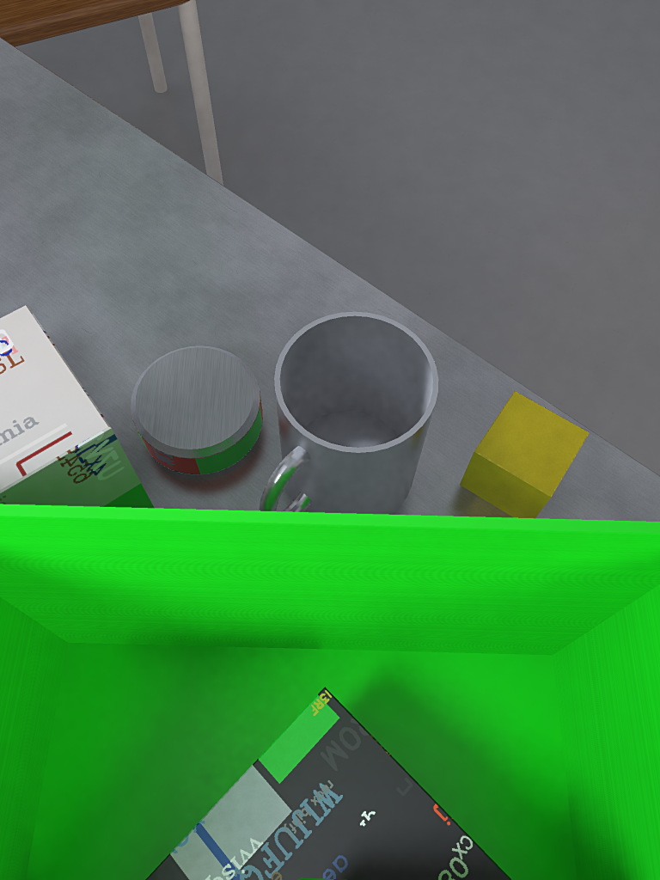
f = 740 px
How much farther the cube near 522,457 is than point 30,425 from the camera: 15 cm.
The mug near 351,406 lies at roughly 51 cm from the camera.
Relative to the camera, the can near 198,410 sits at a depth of 48 cm.
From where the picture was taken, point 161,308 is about 56 cm away.
